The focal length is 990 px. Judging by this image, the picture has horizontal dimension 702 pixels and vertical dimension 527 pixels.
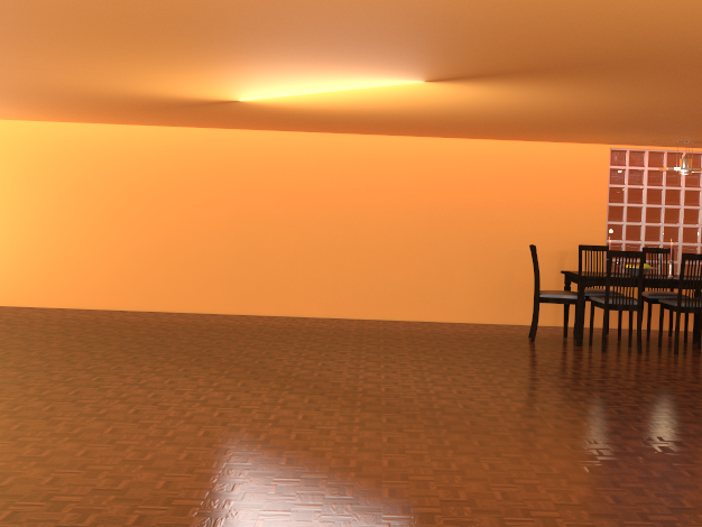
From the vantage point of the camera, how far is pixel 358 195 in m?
9.38

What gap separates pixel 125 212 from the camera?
9442 mm

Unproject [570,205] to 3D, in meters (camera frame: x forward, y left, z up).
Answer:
(9.33, -2.08, 0.55)

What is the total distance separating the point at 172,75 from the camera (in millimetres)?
5271

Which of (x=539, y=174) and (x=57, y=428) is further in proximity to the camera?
(x=539, y=174)

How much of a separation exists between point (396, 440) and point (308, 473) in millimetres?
716

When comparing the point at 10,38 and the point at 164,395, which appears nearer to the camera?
the point at 10,38

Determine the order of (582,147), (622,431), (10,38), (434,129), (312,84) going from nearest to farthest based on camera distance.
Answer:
(10,38) < (622,431) < (312,84) < (434,129) < (582,147)

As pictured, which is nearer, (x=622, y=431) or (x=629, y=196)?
(x=622, y=431)

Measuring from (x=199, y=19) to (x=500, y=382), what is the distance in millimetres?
3393

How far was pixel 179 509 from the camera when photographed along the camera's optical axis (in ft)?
11.4

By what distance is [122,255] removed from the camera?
9.46 m

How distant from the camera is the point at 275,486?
378 centimetres

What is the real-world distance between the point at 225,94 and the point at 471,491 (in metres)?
3.23

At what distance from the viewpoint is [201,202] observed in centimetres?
942

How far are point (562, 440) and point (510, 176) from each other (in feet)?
16.3

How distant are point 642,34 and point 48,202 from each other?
713 centimetres

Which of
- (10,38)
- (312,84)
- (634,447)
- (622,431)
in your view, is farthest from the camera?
(312,84)

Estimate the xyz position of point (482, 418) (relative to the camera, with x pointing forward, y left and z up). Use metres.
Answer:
(5.10, -0.68, -0.80)

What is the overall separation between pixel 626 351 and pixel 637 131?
68.5 inches

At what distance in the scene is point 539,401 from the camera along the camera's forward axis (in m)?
5.60

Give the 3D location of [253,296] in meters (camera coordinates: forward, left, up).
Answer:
(9.45, 0.91, -0.31)

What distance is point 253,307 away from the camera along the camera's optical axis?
372 inches
